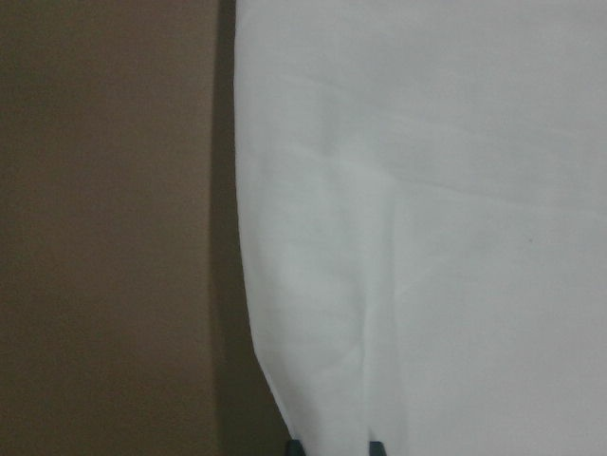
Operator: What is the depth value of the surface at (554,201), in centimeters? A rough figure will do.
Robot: 18 cm
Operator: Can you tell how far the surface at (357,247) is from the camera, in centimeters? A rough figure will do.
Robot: 16 cm
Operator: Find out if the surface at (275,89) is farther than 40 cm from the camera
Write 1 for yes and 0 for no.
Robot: 0
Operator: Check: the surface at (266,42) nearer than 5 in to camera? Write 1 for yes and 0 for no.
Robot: 0
